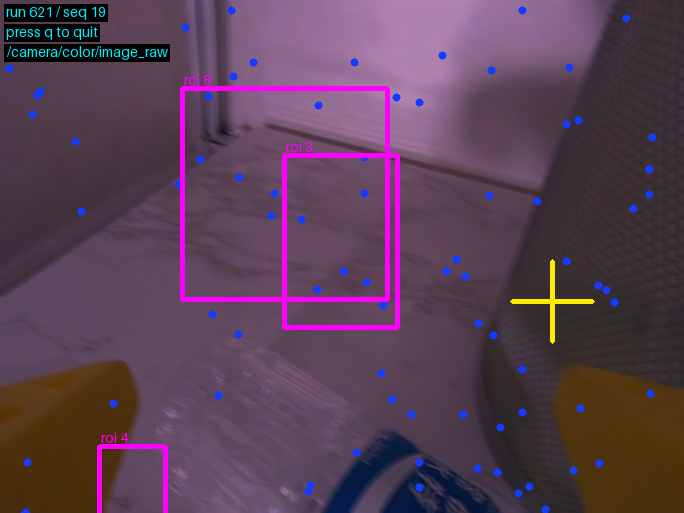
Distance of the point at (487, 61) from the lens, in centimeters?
About 41.3 cm.

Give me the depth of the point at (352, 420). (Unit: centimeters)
About 15.1 cm.

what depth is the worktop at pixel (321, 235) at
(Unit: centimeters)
About 34.0 cm.

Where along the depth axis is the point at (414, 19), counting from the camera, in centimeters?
About 41.1 cm.

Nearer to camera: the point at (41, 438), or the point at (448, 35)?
The point at (41, 438).

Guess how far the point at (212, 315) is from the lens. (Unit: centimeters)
About 25.7 cm.

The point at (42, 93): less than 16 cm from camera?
No.

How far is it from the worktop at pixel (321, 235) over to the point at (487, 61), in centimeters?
About 25.1 cm.

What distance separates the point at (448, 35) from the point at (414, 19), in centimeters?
About 3.7 cm.

